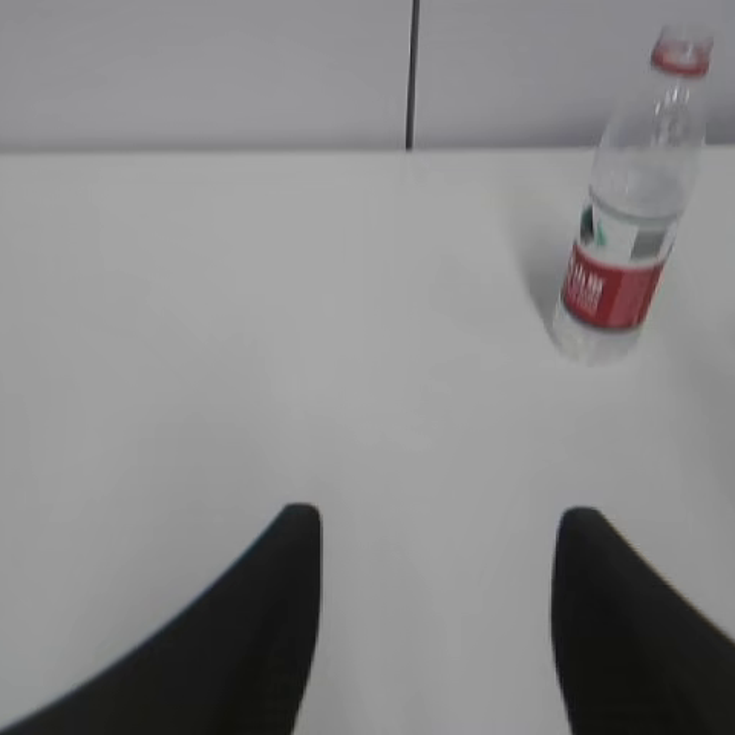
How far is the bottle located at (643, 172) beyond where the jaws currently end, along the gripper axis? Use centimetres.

Roughly 34.4 centimetres ahead of the tips.

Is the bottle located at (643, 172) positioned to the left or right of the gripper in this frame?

I'm going with right.

